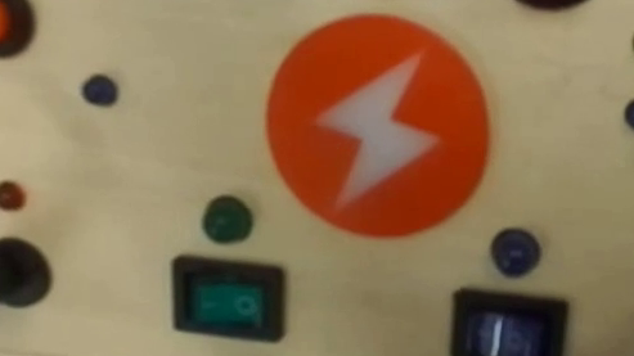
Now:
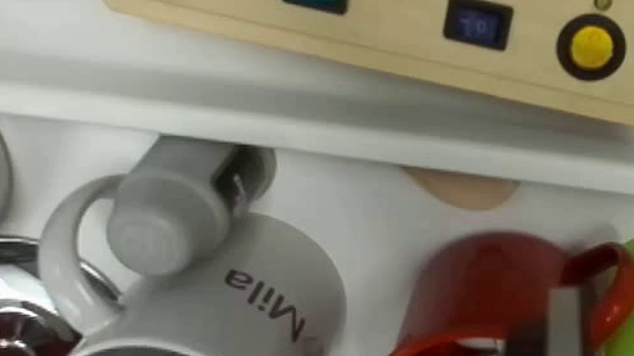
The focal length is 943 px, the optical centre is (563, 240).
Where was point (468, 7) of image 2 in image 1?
[489, 308]
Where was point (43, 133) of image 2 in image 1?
out of view
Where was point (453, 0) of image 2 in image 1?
[461, 299]
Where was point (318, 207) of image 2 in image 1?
out of view
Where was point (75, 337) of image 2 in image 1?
out of view
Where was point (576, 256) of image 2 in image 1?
out of view
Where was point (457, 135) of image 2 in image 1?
out of view
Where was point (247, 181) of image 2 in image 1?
out of view
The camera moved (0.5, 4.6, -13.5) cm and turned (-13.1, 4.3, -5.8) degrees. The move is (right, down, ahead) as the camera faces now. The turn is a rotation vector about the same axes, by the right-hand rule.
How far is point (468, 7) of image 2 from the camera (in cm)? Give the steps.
In image 1: (489, 308)
Lens distortion: small
Without the rotation = (489, 308) rotated by (13.1, -4.3, 5.8) degrees = (420, 79)
Disparity in y = 79 - 7 = 72 px
Pixels from centre = 79 - 240 = -161 px
Depth = (focal length × move down - pixels from centre × move ahead) / disparity = (943 × 4.6 - (-161) × (-13.5)) / 72 = (4337.8 - 2173.5) / 72 = 2164.3 / 72 = 30.1 cm
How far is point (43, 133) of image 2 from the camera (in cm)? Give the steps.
In image 1: out of view, so can't triangulate
Estimated depth ≈ 36.8 cm
